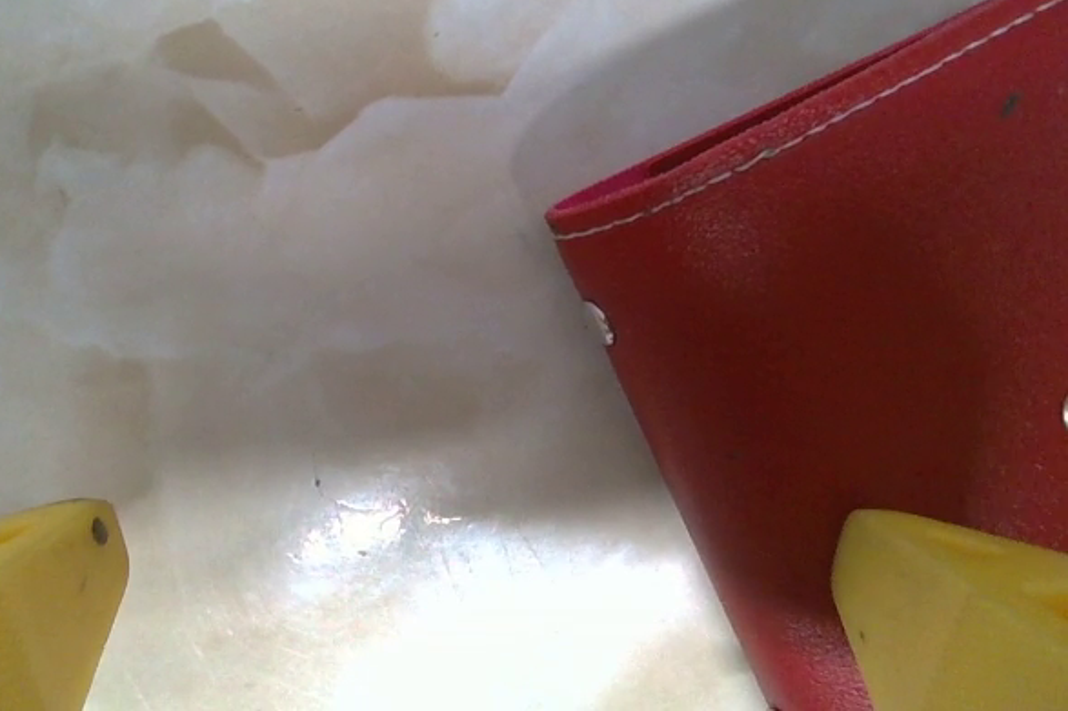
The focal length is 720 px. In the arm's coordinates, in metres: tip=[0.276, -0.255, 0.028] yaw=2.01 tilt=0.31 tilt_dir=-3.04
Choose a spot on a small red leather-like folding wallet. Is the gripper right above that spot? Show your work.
Small red leather-like folding wallet: at (826, 282)
Going straight down, the gripper lands at: (468, 488)
Error right in the image ≈ 0.041 m
Error up in the image ≈ 0.036 m
Image right, in the arm's axes = (cos(yaw), sin(yaw)) = (cos(2.01), sin(2.01)) = (-0.425, 0.905)
Image up, in the arm's axes = (-sin(yaw), cos(yaw)) = (-0.905, -0.425)
Move = error right * image right + error up * image up = 0.041 * (-0.425, 0.905) + 0.036 * (-0.905, -0.425) = (-0.050, 0.022) m
Goal = tip + move = (0.276, -0.255) + (-0.050, 0.022) = (0.226, -0.233) m
Length of the move = sqrt((-0.050)^2 + 0.022^2) = 0.055 m
Lined up (within 0.02 m)? 0.055 >= 0.02, so no
